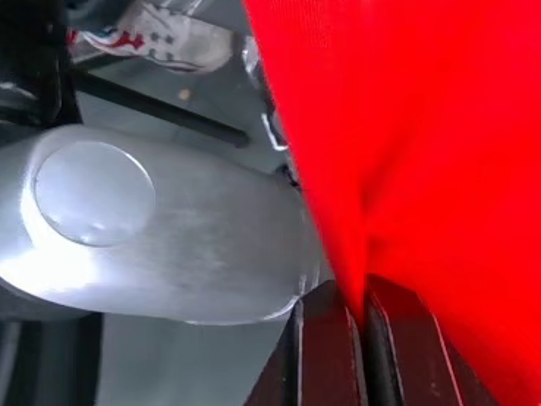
range to the point at [527, 40]: 9.2 centimetres.
the point at [210, 207] to the point at [527, 40] dist: 21.7 centimetres.
the point at [210, 207] range from camera: 29.5 centimetres.
